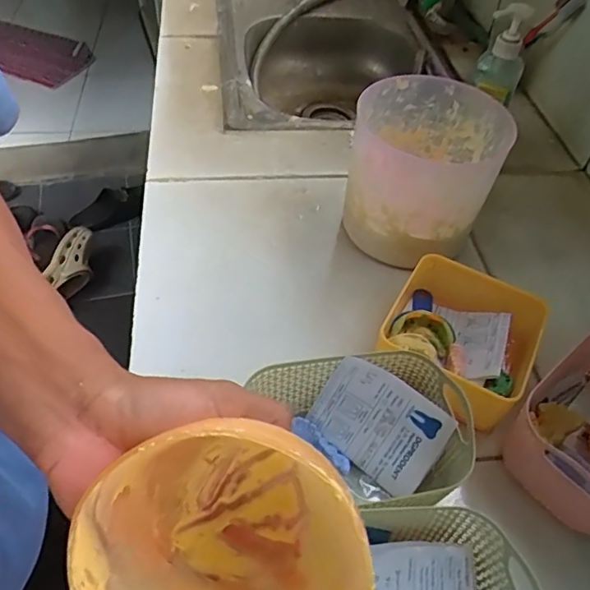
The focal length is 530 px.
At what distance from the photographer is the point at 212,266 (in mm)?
739

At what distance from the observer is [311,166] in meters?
0.73

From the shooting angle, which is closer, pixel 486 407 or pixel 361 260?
pixel 486 407

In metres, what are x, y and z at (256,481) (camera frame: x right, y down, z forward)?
(-0.020, 0.098, 0.280)

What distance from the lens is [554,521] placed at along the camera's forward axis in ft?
1.45

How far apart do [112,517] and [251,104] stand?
2.360ft

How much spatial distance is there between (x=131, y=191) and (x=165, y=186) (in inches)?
50.20

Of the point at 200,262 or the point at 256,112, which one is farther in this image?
the point at 256,112

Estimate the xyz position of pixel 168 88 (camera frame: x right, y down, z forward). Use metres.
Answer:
(-0.194, -0.319, 0.821)

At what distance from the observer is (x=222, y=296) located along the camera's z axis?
74.9 cm

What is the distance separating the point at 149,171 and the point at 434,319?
41.0 centimetres

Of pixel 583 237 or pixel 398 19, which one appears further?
pixel 398 19

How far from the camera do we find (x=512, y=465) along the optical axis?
0.44m

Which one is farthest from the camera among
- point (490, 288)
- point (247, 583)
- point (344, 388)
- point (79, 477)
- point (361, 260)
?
point (361, 260)

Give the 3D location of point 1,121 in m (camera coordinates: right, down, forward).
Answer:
(-0.175, -0.104, 0.318)

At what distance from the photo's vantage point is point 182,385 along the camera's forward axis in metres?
0.26

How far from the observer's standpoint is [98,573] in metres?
0.23

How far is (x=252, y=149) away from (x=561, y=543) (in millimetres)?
575

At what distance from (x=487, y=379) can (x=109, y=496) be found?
1.194 ft

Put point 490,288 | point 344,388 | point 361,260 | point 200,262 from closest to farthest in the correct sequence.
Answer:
point 344,388, point 490,288, point 361,260, point 200,262

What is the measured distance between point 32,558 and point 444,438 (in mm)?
375

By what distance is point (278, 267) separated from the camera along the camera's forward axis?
27.98 inches

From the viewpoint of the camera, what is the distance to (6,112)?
1.041 ft
